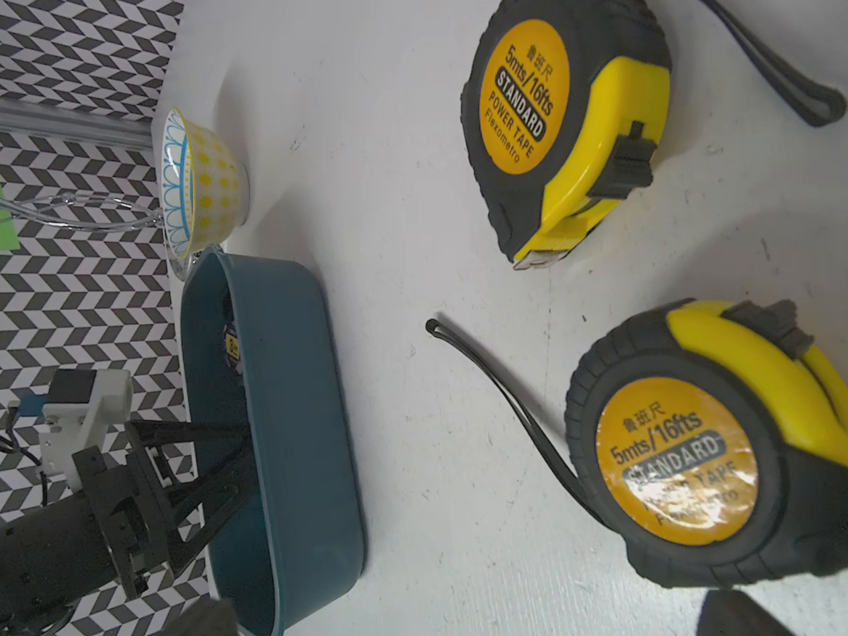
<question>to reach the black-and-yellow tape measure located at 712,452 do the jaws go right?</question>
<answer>yes</answer>
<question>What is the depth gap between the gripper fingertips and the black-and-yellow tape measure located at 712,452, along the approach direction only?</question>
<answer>28 millimetres</answer>
